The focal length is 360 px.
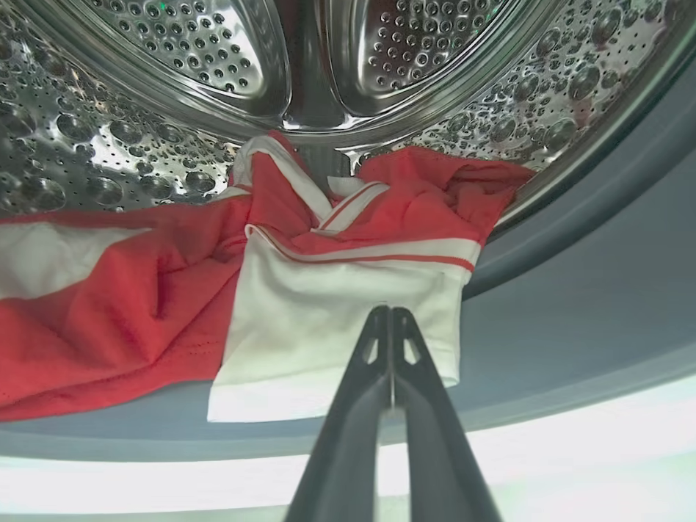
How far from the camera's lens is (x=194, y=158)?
0.37 meters

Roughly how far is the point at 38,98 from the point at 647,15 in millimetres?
472

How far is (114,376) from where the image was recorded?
0.15m

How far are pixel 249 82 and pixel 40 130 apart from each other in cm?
17.8

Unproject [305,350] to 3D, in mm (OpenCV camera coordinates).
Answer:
(-17, 38, 153)

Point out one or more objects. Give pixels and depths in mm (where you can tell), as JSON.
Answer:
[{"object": "grey gasket", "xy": [649, 216]}, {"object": "white panel", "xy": [311, 304], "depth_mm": 170}, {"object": "steel drum", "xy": [135, 106], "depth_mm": 348}, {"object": "clothes", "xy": [135, 290], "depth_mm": 164}]

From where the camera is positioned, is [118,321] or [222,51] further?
[222,51]

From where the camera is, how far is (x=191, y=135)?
37.5 centimetres

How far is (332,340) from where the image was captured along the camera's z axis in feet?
0.50

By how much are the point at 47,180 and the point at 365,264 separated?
0.900 ft

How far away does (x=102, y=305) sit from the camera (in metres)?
0.16

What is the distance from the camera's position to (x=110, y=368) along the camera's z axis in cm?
14.9

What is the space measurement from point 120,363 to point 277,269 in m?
0.08

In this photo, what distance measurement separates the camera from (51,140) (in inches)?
12.10

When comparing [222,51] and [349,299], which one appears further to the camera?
[222,51]

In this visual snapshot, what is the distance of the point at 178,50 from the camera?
0.34 m

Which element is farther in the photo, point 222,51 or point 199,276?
point 222,51

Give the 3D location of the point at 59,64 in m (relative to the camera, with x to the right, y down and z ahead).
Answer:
(-0.235, -0.160, 0.311)
